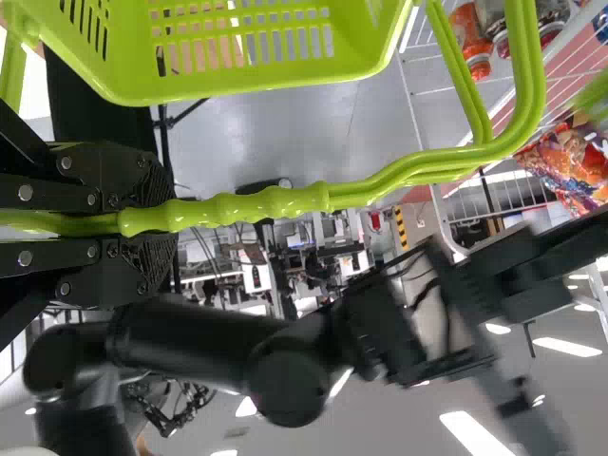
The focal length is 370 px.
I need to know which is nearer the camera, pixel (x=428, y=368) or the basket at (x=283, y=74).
pixel (x=428, y=368)
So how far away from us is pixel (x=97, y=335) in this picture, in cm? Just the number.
41.6
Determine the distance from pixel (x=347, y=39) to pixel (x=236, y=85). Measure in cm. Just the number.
11.0
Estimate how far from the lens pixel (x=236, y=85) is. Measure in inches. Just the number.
13.3
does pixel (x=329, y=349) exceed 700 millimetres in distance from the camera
no
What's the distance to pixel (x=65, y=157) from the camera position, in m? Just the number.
0.147
